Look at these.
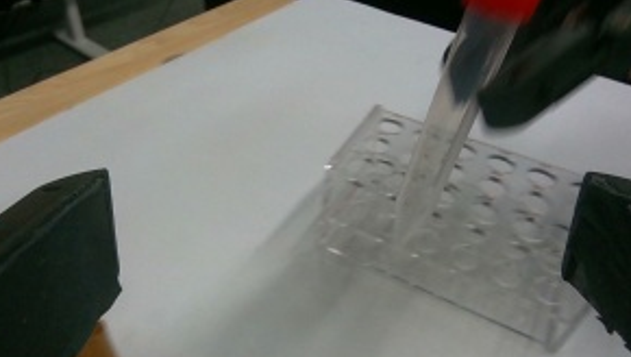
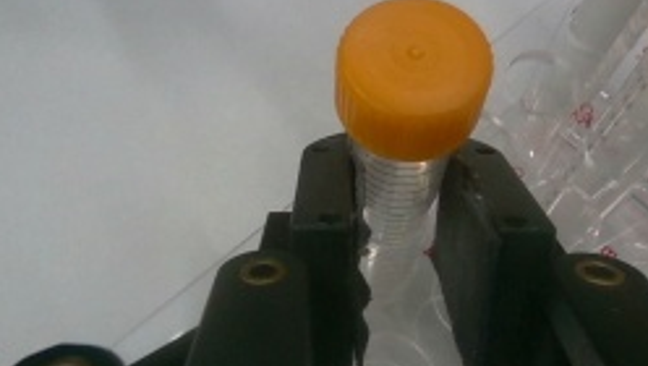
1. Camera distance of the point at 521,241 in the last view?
0.072m
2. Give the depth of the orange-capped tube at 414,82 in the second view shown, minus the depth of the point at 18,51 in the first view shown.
-1.664m
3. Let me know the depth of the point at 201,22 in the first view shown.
0.621m
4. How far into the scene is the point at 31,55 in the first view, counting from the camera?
1.709m
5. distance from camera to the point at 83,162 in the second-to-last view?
0.370m
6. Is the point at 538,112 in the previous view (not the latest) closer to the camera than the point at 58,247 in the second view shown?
yep
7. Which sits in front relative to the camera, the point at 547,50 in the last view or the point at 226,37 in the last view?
the point at 547,50 in the last view
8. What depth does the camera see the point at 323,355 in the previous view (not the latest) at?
0.264m
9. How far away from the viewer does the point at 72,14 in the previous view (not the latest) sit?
1.673m
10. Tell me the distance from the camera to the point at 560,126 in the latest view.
0.127m
